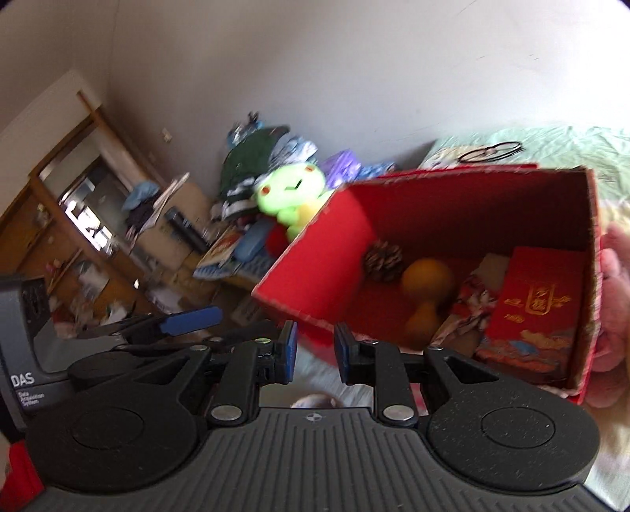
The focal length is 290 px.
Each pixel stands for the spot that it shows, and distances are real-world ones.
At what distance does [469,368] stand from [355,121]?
77.8 cm

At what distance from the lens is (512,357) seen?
0.179 meters

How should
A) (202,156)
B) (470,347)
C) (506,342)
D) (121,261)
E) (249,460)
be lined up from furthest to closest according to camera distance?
(121,261)
(202,156)
(470,347)
(506,342)
(249,460)

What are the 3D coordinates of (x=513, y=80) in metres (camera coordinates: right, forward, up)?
(0.383, 0.393, 0.337)

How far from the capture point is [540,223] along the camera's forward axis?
0.216m

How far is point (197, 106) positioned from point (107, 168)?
3.201 meters

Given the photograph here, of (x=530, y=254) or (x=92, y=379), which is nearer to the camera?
(x=92, y=379)

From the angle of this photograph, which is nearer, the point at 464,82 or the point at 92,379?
the point at 92,379

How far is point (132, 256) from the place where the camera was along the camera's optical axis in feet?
11.691

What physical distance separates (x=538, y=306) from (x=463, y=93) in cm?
50.0

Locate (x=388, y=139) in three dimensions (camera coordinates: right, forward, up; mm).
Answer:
(193, 719, 307)

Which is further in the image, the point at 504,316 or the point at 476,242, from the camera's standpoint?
the point at 476,242

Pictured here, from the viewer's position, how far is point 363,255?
0.398m

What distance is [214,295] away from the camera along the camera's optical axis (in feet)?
4.244

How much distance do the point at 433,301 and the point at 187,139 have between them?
5.028ft

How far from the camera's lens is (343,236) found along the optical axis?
370mm

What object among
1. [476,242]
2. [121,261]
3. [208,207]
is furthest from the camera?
[121,261]

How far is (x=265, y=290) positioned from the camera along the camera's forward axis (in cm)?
30.2

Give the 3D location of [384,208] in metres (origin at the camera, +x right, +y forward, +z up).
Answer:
(0.085, 0.354, 0.058)

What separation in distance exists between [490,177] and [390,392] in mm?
238

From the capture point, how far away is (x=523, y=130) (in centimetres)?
44.0

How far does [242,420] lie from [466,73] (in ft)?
2.131

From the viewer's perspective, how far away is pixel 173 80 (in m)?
1.038
